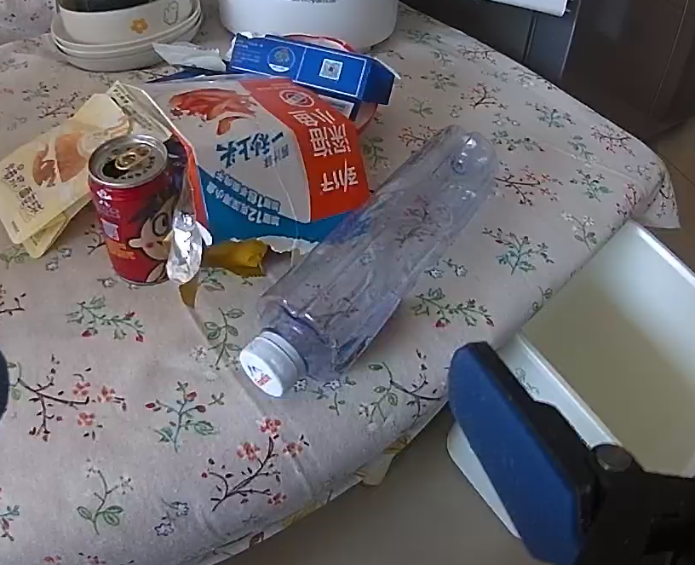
what depth is the spot at (393,423) at
Use centimeters. Round it.
Answer:
30
Of the two, the spot at (283,407) and the spot at (622,157), which is closest to the camera?
Answer:
spot at (283,407)
What's the camera's distance to the spot at (282,370) (centimeters)? Round it.
Answer:
26
What's the camera depth reading for the spot at (186,201) (centimeters)? Round it.
Answer:
27
Report the depth value at the spot at (39,331). Use centimeters. Round it.
Answer:
29
